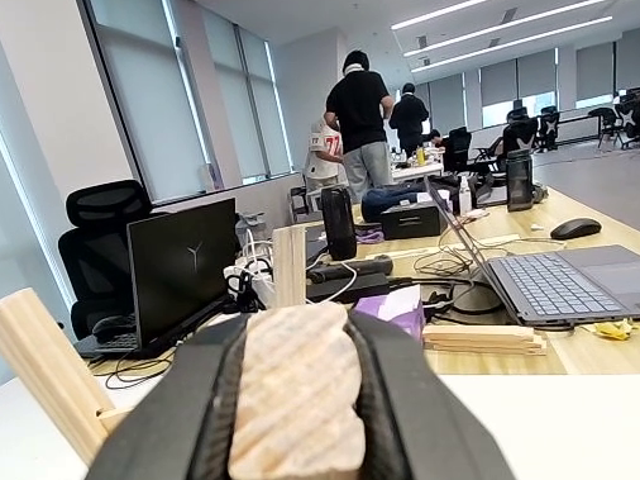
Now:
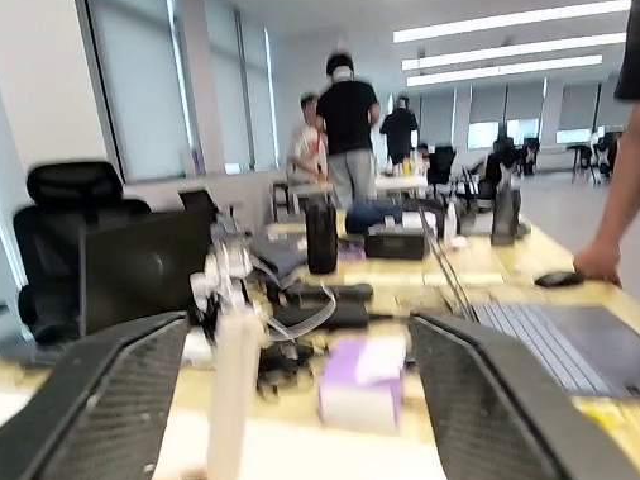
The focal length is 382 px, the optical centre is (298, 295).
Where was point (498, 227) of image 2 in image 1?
[514, 193]
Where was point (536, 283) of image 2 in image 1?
[553, 234]
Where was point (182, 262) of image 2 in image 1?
[214, 257]
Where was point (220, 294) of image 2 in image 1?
[250, 273]
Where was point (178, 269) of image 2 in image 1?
[211, 263]
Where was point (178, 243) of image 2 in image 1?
[208, 235]
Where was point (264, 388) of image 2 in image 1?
hidden
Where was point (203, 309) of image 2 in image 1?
[236, 289]
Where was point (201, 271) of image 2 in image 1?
[230, 262]
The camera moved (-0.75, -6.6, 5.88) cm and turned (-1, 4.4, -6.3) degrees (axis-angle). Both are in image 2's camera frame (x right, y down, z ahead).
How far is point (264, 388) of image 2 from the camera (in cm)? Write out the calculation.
Same point in image 1: hidden, so can't triangulate
Estimated depth ≈ 56.6 cm
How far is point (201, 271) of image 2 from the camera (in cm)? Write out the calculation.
Same point in image 1: (230, 262)
Lens distortion: small
With the camera's turn undone = (230, 262) rotated by (1, -4.4, 6.3) degrees = (204, 246)
Parallax in y = 246 − 271 = -25 px
Pixels from centre = 246 − 295 = -49 px
Depth = (focal length × move down − pixels from centre × move ahead) / parallax = (382 × (-6.6) − (-49) × 5.88) / (-25) = (-2521.2 − (-288.12)) / (-25) = -2233.08 / (-25) = 89.3 cm
